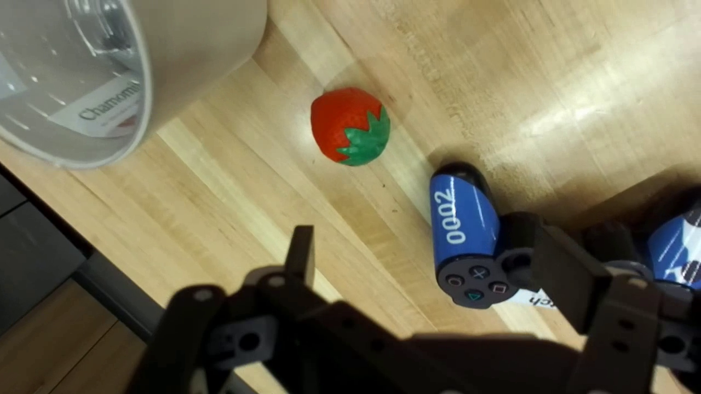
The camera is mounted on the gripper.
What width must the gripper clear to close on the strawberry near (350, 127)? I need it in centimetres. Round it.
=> I'd put it at 4 cm.
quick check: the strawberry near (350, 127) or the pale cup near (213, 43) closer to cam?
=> The pale cup is in front.
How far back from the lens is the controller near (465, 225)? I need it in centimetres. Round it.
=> It's 23 cm away.
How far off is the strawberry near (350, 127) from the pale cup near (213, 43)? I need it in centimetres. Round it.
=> ~8 cm
